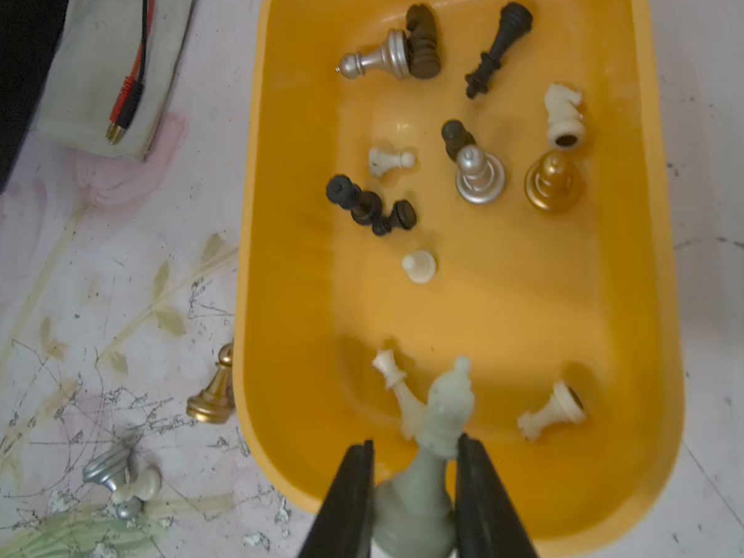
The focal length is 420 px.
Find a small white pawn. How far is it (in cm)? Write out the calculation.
Position in the image: (565, 410)
Endpoints: (528, 440), (576, 395)
Size in pixels = √((576 - 528)² + (440 - 395)²) = 66 px
True size ≈ 2.9 cm
Depth = focal length · true size / size in pixels = 420 · 2.9 / 66 = 18.5 cm
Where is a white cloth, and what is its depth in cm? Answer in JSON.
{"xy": [102, 25], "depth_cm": 31.3}
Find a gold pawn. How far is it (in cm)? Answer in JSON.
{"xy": [553, 177], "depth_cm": 17.4}
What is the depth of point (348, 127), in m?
0.246
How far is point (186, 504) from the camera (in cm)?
24.9
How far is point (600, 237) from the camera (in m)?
0.192
